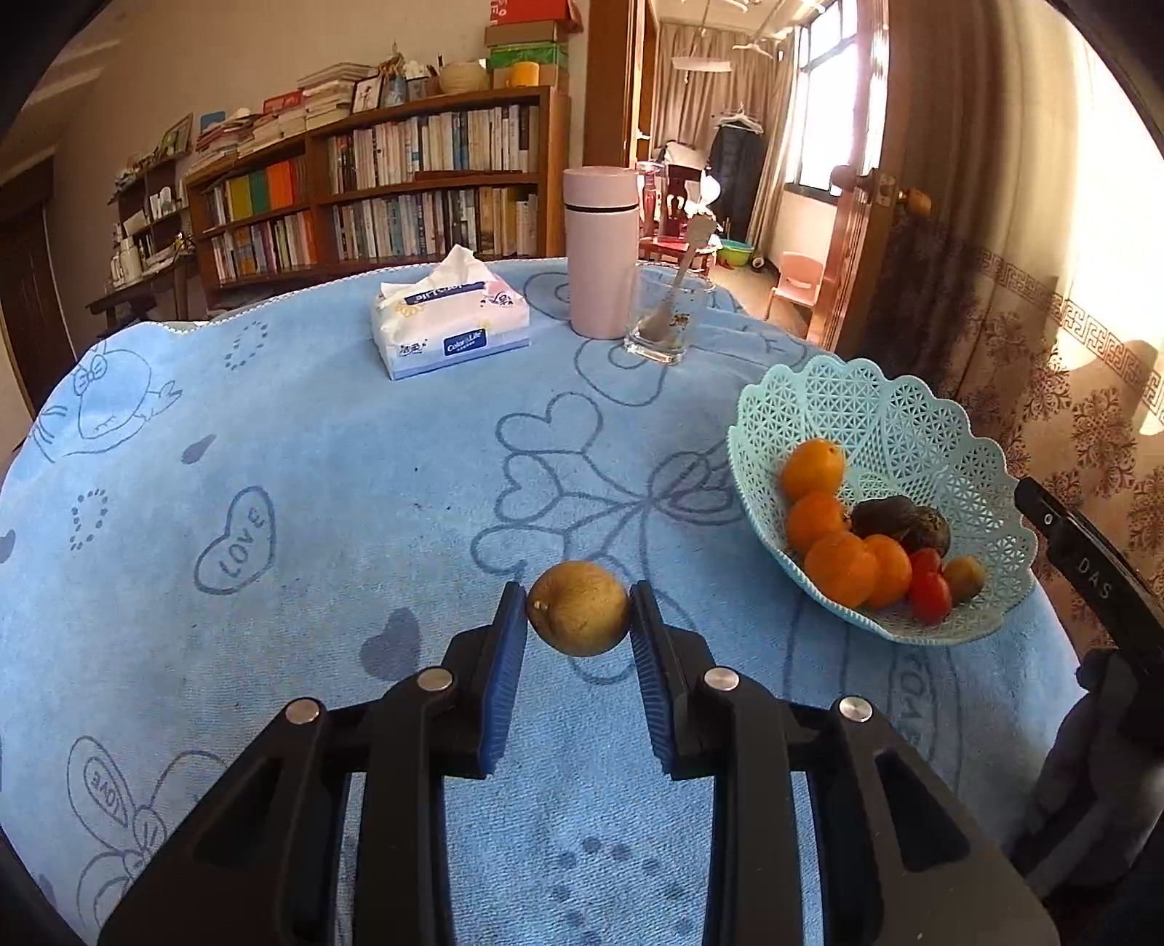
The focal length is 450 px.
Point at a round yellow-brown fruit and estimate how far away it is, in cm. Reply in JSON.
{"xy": [577, 607], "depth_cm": 10.9}
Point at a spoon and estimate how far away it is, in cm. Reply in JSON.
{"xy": [667, 319], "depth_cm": 35.2}
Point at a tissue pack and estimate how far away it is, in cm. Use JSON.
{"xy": [447, 324], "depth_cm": 32.9}
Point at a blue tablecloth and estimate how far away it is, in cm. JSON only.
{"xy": [326, 474], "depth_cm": 25.3}
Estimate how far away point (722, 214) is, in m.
3.718
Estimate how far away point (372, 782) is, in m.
0.049
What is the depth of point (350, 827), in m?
0.113
